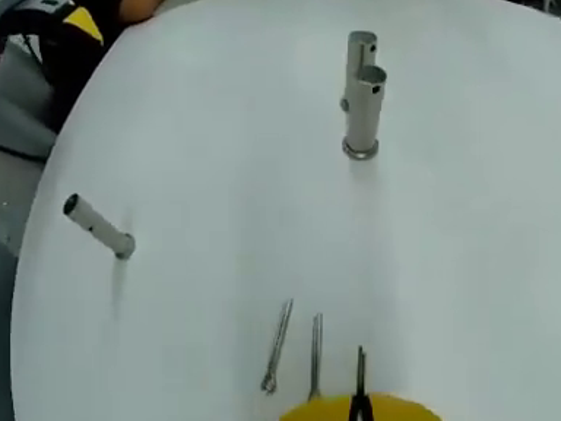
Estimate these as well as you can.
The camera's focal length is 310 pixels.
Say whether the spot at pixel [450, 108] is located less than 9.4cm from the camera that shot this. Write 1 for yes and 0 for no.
0

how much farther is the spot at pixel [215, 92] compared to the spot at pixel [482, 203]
About 9.1cm.

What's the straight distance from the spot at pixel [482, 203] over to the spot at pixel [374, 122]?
Close to 9.2cm.

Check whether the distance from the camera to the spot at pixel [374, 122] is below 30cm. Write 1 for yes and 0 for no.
1

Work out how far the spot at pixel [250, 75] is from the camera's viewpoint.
Approximately 27.4cm.

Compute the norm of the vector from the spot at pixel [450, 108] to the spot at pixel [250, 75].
About 18.0cm, straight-line.

